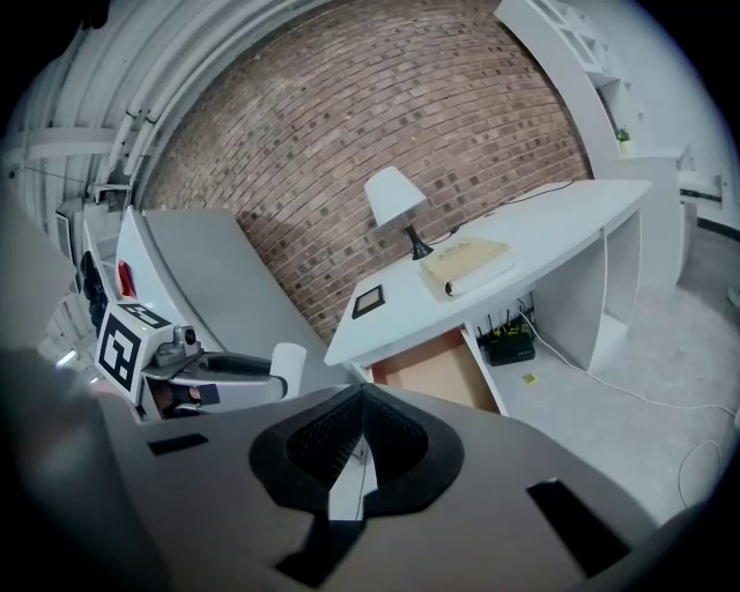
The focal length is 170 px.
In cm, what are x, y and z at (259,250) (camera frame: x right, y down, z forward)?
(-63.0, -28.0, 91.2)

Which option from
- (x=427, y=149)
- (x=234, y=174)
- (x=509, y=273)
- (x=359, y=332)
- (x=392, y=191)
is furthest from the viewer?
(x=234, y=174)

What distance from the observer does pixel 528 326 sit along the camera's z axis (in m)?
0.80

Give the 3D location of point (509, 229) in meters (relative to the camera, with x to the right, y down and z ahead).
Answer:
(0.447, -0.216, 0.442)

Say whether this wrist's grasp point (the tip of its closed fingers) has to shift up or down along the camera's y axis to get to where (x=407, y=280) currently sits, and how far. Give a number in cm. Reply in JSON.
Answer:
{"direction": "up", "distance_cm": 11.1}

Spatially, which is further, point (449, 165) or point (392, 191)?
point (449, 165)

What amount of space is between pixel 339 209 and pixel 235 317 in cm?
66.6

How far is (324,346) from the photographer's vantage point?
40.84 inches

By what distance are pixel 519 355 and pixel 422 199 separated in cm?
90.0

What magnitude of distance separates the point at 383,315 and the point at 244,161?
1113mm

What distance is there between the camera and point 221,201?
79.9 cm

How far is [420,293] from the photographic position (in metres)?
0.44

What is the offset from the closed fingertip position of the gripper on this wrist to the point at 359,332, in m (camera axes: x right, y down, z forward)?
(-0.015, 0.036, 0.341)

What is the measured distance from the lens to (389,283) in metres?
0.64

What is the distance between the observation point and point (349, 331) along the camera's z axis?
48.0 cm

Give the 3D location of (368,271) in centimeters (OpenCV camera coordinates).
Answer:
(0.5, -14.2, 91.7)

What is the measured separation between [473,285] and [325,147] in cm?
89.3

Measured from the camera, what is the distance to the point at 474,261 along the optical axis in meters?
0.32

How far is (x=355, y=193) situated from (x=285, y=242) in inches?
17.93

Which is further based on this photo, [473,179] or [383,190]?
[473,179]

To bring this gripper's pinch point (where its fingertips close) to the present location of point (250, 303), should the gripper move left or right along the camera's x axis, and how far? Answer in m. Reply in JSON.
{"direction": "left", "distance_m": 0.499}

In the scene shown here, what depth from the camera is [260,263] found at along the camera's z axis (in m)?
0.85

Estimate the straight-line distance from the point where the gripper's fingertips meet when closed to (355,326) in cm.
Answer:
38.4

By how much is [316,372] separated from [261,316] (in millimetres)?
392

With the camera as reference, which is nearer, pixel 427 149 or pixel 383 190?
pixel 383 190

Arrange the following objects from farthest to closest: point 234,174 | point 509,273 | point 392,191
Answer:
point 234,174, point 392,191, point 509,273

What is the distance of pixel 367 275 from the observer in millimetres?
927
